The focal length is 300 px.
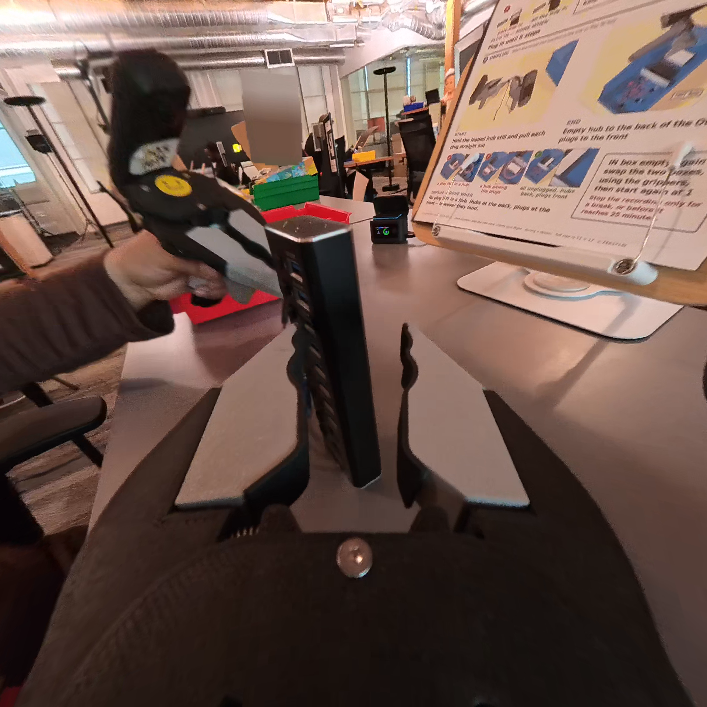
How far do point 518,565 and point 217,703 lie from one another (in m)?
0.046

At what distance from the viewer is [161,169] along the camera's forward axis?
253 millimetres

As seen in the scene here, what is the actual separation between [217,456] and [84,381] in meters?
2.355

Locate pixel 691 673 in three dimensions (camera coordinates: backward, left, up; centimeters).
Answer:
(-12.1, -13.8, -13.0)

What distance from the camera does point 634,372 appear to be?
256mm

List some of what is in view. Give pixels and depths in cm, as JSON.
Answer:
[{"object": "hub", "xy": [333, 344], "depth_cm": 14.2}, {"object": "bench", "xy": [497, 382], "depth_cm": 26.9}, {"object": "printed instruction sheet", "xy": [574, 126], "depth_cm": 26.8}, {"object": "yellow sticker", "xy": [173, 185], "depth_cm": 25.2}]

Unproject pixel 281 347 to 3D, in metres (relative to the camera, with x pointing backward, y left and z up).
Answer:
(-0.112, 0.027, 0.002)

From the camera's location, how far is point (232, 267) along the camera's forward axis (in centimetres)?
23.5

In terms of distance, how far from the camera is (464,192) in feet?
1.143

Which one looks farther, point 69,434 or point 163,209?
point 69,434

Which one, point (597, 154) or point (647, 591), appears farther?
point (597, 154)

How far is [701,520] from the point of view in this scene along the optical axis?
0.163 meters

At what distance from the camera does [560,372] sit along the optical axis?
0.877 ft

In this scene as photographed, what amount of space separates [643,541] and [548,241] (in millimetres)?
235

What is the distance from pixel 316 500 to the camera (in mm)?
201

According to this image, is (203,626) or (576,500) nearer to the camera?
(203,626)

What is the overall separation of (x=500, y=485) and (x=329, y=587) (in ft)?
0.137

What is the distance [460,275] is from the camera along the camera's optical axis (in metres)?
0.466
